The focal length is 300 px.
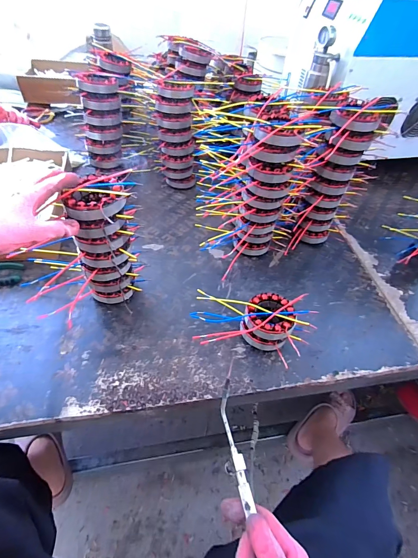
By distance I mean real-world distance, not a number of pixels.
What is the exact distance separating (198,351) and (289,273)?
0.276 meters

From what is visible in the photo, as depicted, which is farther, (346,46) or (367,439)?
(367,439)

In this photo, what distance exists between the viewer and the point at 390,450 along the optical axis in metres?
0.938

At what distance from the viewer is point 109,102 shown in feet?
2.228

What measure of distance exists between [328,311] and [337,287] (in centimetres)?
8.1

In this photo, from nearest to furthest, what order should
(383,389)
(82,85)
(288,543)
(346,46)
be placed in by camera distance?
(288,543) → (82,85) → (346,46) → (383,389)

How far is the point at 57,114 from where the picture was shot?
1.050 meters

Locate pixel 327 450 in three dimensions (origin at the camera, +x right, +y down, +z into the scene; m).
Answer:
(0.266, 0.382, 0.688)

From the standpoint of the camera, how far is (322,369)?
0.526m

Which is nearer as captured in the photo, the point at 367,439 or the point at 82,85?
the point at 82,85

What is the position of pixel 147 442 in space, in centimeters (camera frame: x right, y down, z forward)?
(-18.6, 49.4, 93.1)

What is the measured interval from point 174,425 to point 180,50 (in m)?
1.064

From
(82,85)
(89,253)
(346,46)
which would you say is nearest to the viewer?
(89,253)

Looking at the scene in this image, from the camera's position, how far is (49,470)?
2.230 ft

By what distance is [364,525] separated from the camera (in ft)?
1.292

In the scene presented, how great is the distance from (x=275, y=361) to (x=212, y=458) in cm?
55.3

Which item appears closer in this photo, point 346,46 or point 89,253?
point 89,253

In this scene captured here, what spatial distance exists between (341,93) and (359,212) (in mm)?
330

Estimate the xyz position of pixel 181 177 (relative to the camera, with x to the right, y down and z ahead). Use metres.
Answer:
(-0.076, -0.281, 0.837)

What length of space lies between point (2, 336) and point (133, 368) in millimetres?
233

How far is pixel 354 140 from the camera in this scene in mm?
564

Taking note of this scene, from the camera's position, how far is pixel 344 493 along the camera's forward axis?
0.413 meters

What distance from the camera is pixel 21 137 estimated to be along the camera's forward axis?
0.769 metres
